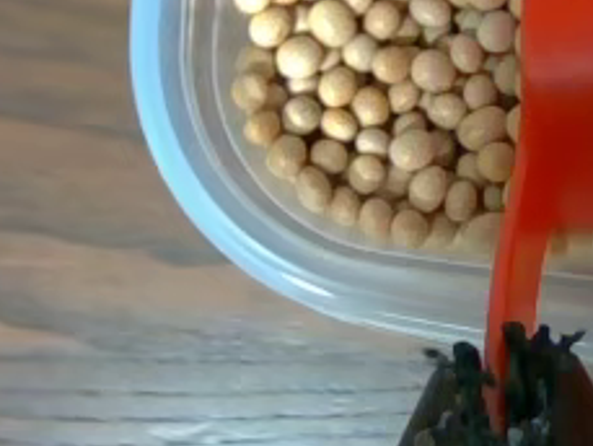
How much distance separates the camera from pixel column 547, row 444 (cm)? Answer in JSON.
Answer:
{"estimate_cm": 7.3}
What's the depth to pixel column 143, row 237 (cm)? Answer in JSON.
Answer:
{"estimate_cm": 20.2}
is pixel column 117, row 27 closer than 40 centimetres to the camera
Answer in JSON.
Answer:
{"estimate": true}
